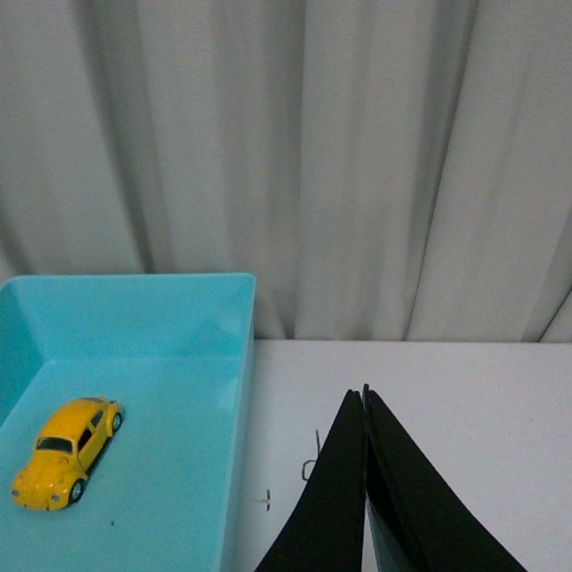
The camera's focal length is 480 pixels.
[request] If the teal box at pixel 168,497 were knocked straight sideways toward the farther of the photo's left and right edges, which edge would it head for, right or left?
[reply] right
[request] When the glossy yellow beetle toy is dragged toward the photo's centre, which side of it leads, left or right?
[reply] right
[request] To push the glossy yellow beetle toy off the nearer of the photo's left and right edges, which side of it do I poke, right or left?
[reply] right
